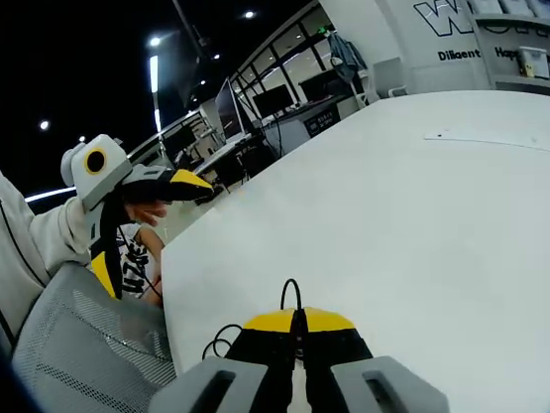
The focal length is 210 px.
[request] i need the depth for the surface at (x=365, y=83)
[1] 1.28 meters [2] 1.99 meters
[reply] 2
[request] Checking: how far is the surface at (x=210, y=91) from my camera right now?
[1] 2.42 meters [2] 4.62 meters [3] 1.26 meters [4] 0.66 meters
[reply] 2
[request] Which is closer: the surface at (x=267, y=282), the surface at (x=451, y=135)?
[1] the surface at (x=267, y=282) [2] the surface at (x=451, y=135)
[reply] 1
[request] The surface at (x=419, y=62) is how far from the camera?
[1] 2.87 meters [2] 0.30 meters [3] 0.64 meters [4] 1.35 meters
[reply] 4
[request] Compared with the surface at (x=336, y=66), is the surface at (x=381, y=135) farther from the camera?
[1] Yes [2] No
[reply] 2
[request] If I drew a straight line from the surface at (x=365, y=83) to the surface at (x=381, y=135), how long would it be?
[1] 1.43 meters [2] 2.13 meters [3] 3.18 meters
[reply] 2
